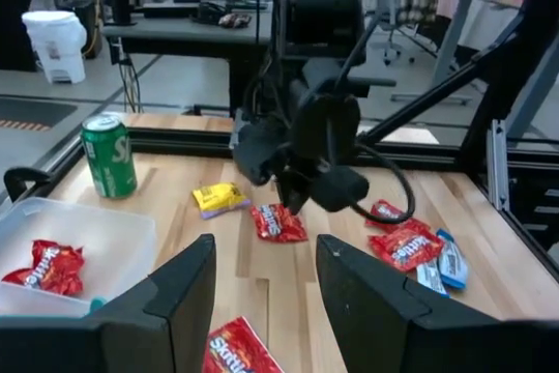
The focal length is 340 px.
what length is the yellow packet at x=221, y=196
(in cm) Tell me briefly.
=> Probably 6.9cm.
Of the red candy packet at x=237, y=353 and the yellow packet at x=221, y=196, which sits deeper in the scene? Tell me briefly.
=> the yellow packet
